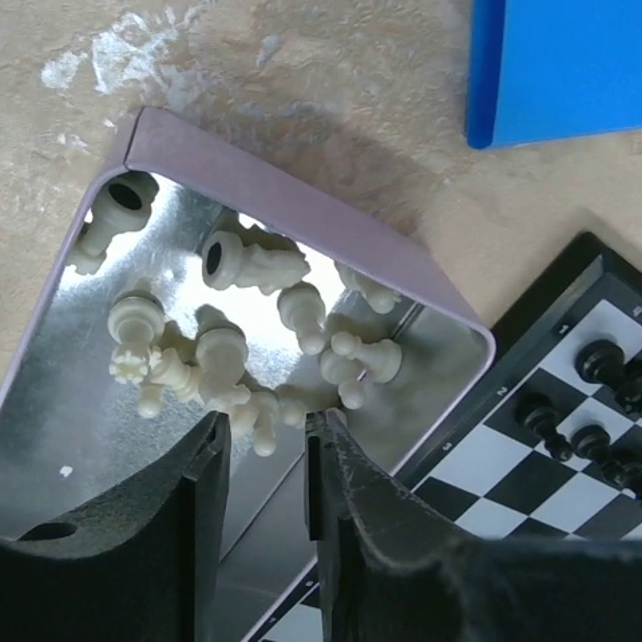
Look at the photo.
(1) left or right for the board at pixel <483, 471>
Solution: Right, no doubt.
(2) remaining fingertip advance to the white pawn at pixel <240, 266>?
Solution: About 1.7 in, forward only.
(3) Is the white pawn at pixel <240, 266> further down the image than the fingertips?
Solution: No.
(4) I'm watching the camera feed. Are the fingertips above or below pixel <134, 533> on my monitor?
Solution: The fingertips appear above pixel <134, 533> in the photo.
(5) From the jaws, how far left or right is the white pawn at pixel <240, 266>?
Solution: About 0.4 in left.
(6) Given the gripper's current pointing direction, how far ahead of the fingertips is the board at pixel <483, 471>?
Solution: Looks like 1.4 in.
